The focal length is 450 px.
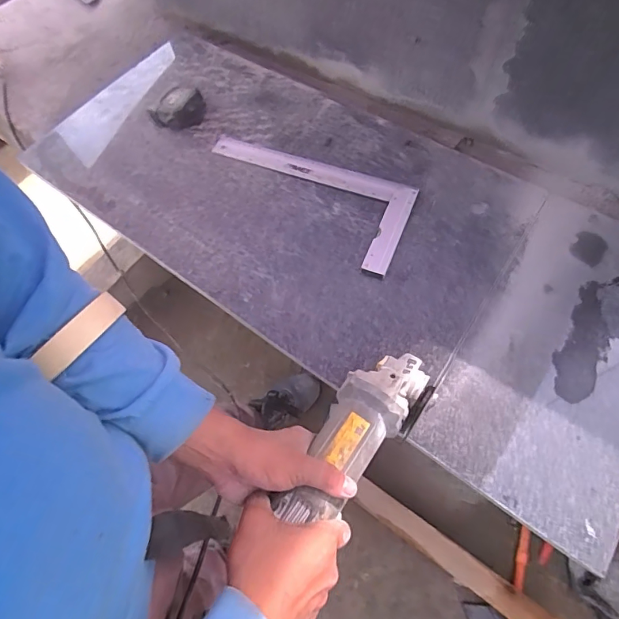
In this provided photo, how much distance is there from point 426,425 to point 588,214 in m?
0.404

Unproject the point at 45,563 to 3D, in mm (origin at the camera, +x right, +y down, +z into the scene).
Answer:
(-140, 133, 254)

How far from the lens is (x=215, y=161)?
2.440ft

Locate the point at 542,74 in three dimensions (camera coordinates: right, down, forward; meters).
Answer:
(0.340, -0.344, 0.616)

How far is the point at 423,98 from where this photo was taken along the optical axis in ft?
2.467

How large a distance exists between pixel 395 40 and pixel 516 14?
203 millimetres

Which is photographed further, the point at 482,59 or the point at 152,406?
the point at 482,59

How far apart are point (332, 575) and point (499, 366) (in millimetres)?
316

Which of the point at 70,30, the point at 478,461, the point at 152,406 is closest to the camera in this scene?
the point at 152,406

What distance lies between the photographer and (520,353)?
570 mm

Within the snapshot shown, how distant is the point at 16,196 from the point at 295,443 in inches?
12.38

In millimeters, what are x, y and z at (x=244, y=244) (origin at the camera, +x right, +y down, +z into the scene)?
(-97, -101, 665)

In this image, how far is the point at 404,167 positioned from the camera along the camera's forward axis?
70.8 centimetres

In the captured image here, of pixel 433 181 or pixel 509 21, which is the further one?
pixel 433 181

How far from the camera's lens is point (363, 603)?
114.5 centimetres

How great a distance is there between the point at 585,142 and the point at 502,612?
0.993 meters

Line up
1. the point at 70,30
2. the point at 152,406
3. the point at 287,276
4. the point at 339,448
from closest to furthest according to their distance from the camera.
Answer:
1. the point at 152,406
2. the point at 339,448
3. the point at 287,276
4. the point at 70,30

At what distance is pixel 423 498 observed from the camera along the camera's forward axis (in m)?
1.224

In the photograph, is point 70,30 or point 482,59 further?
point 70,30

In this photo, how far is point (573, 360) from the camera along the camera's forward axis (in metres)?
0.561

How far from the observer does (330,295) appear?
626 mm

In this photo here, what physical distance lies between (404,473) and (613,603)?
509 mm

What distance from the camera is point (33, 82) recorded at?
91.6 centimetres
